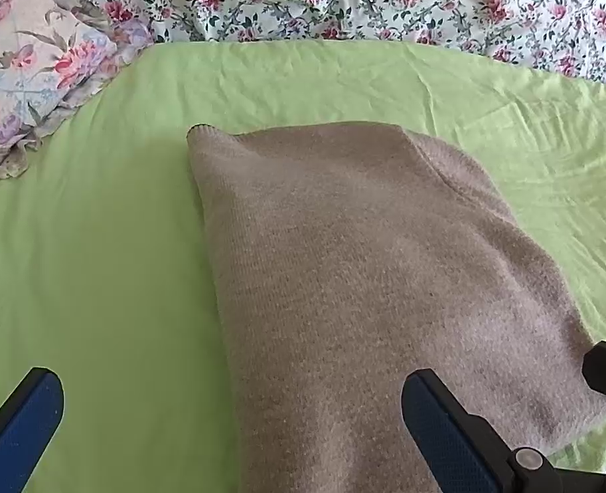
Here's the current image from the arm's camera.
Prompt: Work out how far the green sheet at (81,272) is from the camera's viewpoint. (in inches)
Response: 11.3

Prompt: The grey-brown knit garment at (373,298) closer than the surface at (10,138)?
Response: Yes

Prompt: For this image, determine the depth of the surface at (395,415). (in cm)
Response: 18.2

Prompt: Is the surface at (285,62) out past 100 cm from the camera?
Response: No

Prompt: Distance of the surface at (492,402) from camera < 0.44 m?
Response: Yes

